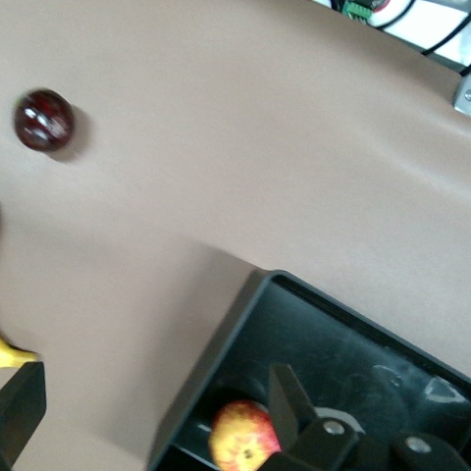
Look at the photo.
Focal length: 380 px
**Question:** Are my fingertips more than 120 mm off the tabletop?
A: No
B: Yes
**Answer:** B

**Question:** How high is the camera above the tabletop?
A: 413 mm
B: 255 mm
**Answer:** A

